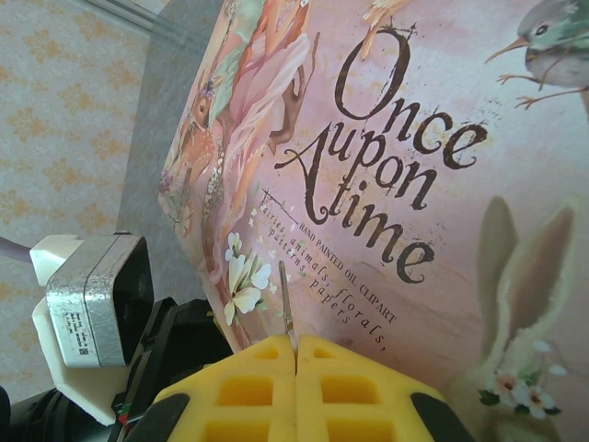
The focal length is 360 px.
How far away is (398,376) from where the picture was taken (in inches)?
2.75

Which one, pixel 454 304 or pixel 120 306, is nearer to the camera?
pixel 454 304

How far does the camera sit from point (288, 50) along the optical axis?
139 millimetres

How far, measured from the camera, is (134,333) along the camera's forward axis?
150 mm

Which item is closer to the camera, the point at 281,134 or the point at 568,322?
the point at 568,322

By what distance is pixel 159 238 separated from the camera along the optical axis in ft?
1.523

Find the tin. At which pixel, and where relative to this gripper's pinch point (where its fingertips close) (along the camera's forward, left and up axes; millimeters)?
(414, 138), offset (-4, -29, 55)

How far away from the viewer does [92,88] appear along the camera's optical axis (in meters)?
0.670

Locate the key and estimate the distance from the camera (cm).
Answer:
(288, 308), 11.7 cm

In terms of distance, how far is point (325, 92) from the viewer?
0.390 feet

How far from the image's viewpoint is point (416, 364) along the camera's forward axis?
80 millimetres

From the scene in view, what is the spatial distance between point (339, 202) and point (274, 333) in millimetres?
50

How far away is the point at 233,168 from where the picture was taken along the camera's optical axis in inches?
6.19

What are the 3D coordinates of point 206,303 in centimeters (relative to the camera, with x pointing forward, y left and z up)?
(20.0, 5.1, -4.8)

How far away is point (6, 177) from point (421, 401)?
0.745 m

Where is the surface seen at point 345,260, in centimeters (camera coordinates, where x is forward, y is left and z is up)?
(10.1, -1.3, -1.2)

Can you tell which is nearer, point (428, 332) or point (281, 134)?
point (428, 332)

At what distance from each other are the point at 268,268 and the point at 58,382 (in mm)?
96

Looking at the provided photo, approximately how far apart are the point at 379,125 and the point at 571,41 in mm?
44
